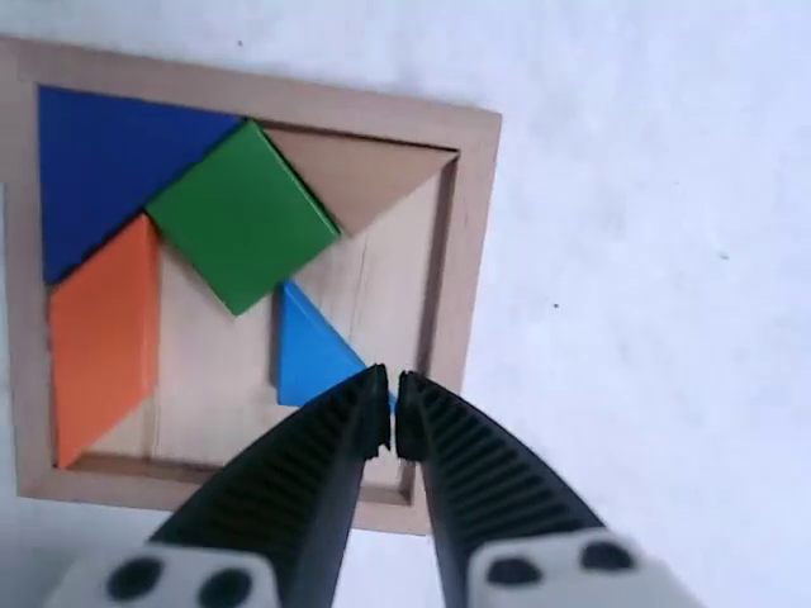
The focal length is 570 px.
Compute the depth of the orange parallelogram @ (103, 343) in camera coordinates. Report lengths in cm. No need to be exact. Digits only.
15
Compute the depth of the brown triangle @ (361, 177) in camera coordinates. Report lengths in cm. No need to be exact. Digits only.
14
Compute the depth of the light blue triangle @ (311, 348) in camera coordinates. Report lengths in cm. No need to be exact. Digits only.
16
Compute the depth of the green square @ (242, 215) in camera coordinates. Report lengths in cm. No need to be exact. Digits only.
14
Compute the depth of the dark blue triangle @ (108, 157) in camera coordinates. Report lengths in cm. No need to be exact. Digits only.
14
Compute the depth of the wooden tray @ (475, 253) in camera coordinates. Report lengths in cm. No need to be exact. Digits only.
15
